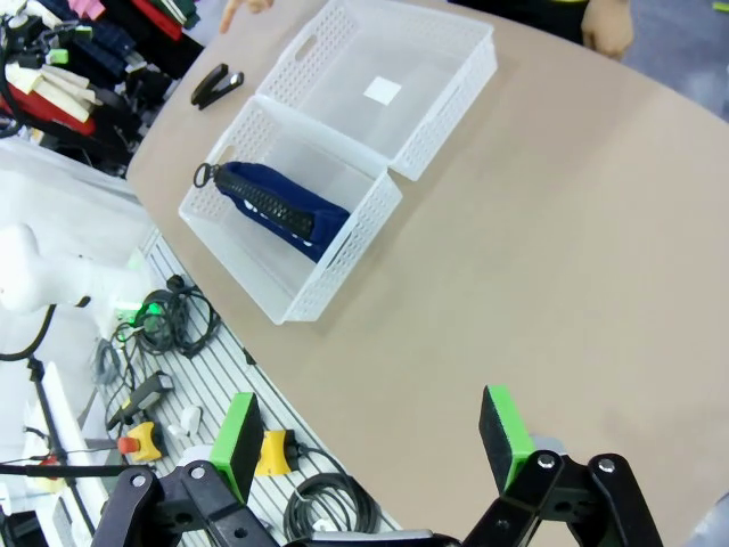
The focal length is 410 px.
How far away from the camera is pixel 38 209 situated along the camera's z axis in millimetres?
1482

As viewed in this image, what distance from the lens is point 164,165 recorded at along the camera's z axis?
781 millimetres

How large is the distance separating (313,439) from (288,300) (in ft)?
0.88

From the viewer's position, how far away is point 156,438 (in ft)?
2.64

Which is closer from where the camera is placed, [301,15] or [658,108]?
[658,108]

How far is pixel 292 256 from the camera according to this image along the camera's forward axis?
0.56m

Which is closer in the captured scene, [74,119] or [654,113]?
[654,113]

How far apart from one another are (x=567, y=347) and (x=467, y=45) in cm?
38.4

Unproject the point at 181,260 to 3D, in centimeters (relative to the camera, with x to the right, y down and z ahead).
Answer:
(-32.0, -3.8, 68.0)

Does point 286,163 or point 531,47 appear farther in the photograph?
point 286,163

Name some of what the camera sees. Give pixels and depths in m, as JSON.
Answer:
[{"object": "pouch", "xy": [279, 205], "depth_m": 0.467}, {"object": "emergency stop button", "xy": [275, 455], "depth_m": 0.609}]

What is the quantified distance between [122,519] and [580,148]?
48.6cm

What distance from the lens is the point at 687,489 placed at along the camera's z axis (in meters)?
0.28

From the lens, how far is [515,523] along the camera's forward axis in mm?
74

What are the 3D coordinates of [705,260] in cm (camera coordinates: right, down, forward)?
(34.4, -2.2, 31.6)

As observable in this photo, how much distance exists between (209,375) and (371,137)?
1.826 ft

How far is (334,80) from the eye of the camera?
1.953ft

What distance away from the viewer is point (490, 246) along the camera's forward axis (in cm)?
43.3
